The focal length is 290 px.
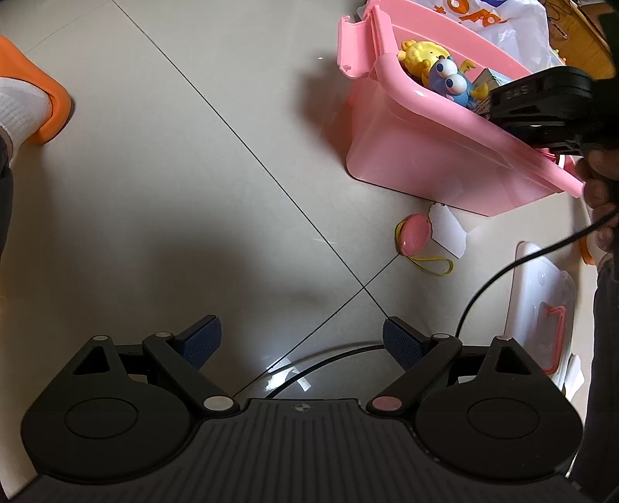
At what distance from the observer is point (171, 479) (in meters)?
0.035

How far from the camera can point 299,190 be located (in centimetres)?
29.6

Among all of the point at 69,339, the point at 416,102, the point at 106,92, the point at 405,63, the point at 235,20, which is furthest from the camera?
the point at 235,20

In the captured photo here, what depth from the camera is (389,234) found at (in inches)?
11.98

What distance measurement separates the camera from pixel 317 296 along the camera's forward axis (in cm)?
27.1

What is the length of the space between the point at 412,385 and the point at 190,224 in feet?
0.813

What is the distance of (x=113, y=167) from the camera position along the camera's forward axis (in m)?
0.260

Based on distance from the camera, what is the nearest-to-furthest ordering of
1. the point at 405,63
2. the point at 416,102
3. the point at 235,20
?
the point at 416,102 → the point at 405,63 → the point at 235,20

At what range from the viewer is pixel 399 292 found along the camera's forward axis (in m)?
0.290

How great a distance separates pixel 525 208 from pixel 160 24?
703 millimetres

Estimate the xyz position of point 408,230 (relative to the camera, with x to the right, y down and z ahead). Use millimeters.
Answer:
(113, -23, 297)

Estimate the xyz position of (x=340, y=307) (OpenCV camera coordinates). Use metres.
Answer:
(0.035, 0.053, 0.273)

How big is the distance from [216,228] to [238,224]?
21 millimetres

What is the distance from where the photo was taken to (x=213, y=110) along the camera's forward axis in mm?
301

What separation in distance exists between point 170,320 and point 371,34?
1.044ft

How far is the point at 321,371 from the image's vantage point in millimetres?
254

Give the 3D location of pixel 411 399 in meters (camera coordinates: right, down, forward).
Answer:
(0.027, 0.037, 0.062)

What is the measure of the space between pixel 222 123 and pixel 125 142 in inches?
4.65

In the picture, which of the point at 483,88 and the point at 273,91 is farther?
the point at 273,91

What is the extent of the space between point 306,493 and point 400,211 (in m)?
0.313

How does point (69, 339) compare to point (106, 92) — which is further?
point (106, 92)

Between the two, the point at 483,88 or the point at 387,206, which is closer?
the point at 483,88

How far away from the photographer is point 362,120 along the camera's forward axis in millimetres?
263
